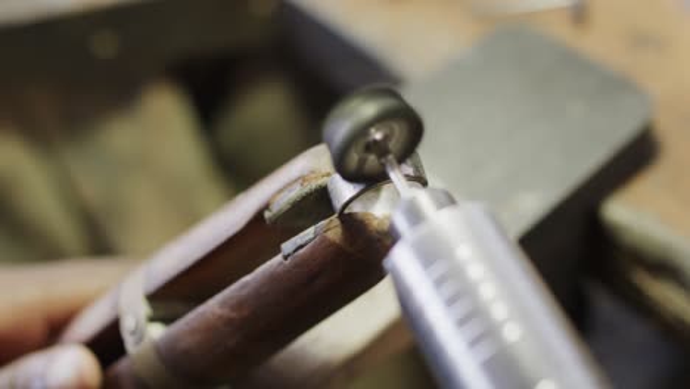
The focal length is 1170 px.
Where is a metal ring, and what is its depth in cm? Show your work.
Location: (359, 189)
Edge pixels: (330, 198), (423, 168)
Apparent size = √((423 − 330)² + (198 − 168)²) = 98 px
True size ≈ 2.0 cm
Depth = focal length × true size / apparent size = 1170 × 2.0 / 98 = 23.9 cm
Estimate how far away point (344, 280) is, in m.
0.258
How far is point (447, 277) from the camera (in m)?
0.209
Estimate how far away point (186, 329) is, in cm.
28.0
